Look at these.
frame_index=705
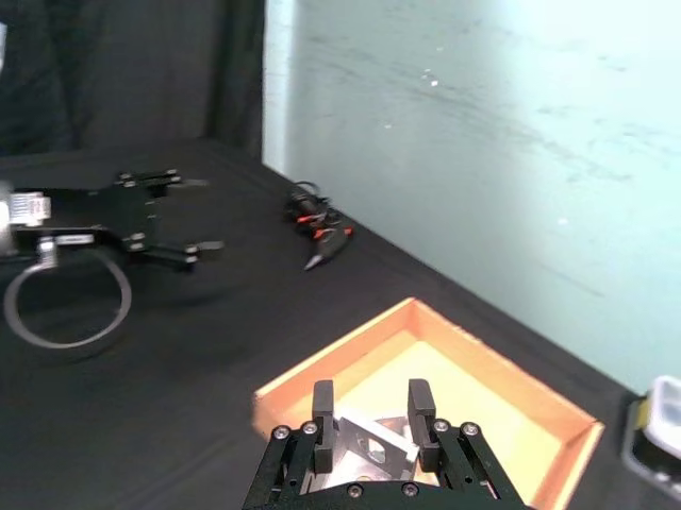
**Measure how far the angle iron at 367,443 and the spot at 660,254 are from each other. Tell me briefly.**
Somewhere around 26.0 inches.

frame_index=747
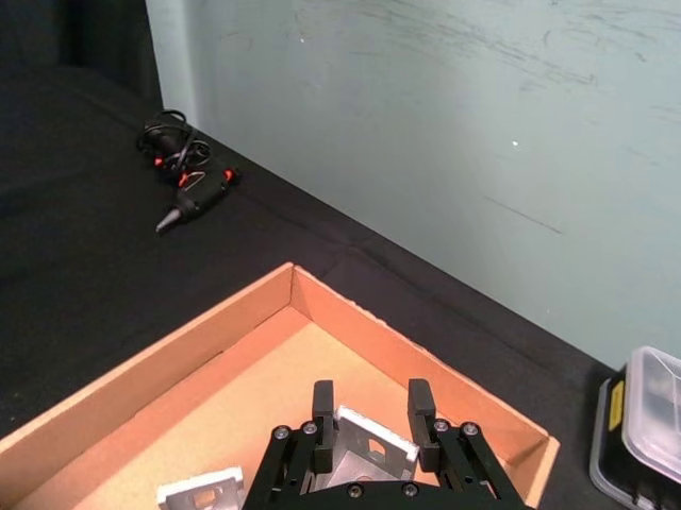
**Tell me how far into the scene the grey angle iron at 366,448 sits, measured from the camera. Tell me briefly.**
Roughly 6.0 inches.

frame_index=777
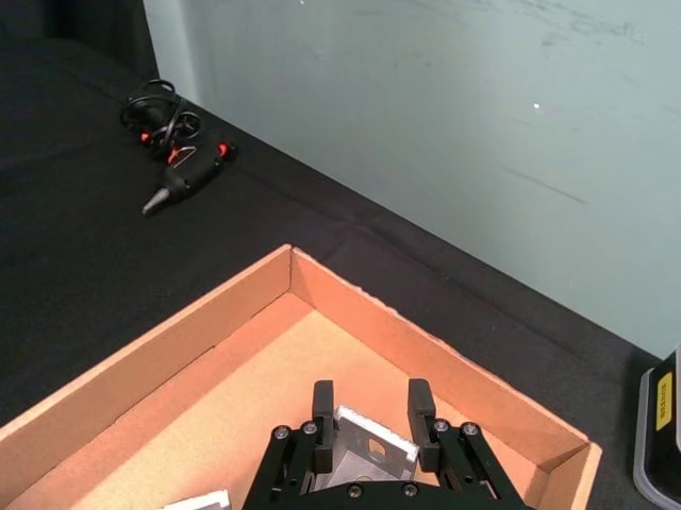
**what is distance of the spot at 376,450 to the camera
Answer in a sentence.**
The depth is 6.0 inches.

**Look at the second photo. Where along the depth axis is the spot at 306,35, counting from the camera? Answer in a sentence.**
It's about 27.9 inches away.

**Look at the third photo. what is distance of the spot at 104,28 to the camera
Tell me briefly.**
About 29.6 inches.

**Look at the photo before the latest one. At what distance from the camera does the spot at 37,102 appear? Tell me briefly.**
Maybe 20.6 inches.

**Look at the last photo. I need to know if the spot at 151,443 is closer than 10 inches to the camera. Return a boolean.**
True

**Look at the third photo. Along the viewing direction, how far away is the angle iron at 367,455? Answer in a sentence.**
It's about 6.1 inches away.

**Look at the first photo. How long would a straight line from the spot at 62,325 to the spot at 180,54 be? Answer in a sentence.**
It comes to 24.9 inches.

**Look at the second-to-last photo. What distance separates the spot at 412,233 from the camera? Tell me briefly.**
Approximately 29.3 inches.

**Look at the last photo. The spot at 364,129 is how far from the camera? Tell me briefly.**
Looks like 27.7 inches.

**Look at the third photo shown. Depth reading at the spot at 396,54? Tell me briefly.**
23.6 inches, roughly.

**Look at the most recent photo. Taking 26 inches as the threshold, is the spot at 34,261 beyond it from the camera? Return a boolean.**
False

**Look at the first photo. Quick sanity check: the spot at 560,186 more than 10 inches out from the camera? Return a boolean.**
True

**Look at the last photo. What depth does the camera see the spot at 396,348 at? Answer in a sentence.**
The camera is 9.8 inches from the spot at 396,348.

